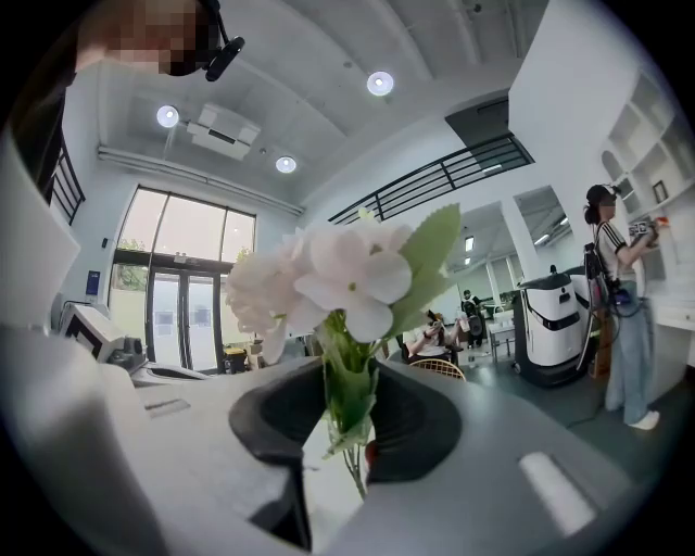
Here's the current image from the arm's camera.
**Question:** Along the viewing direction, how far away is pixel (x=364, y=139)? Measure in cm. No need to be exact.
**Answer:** Roughly 361 cm.

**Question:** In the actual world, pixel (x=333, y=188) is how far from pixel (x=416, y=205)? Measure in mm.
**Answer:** Roughly 2672 mm.

